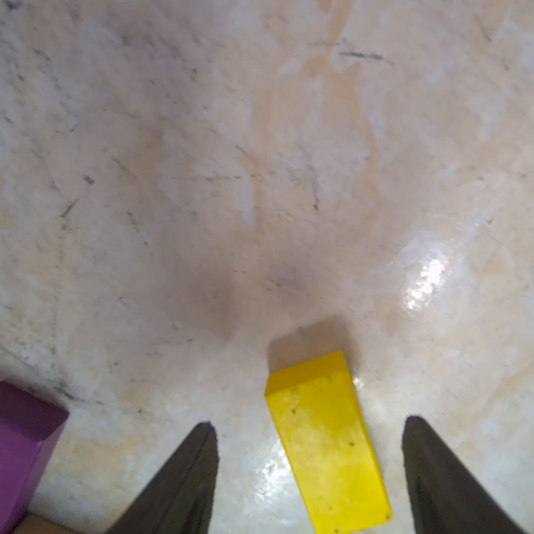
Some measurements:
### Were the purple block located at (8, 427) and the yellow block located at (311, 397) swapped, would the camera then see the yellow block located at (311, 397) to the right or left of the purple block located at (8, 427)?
left

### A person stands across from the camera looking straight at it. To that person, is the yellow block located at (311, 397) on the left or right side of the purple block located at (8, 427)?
left

